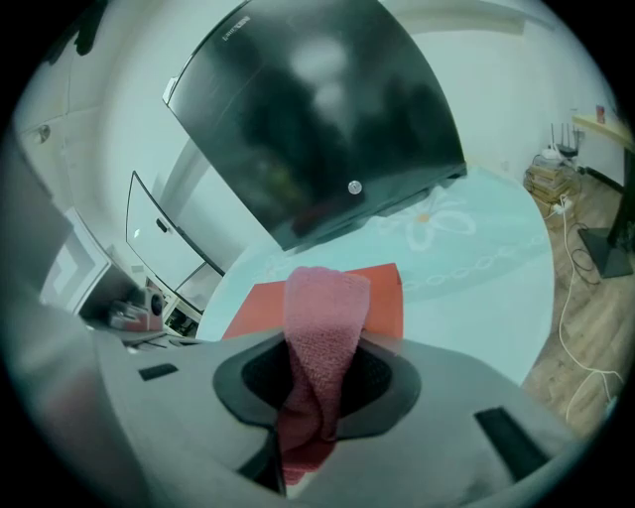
**Question:** Can you see the cloth? Yes or no?
**Answer:** yes

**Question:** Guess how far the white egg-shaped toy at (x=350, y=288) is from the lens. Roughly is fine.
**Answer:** I can't answer that: there isn't a white egg-shaped toy in the photo.

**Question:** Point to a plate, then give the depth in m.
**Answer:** This image doesn't seem to have a plate in it.

**Question:** What's the distance to pixel (x=388, y=156) from the camera position? Roughly is fine.
**Answer:** 0.19 meters

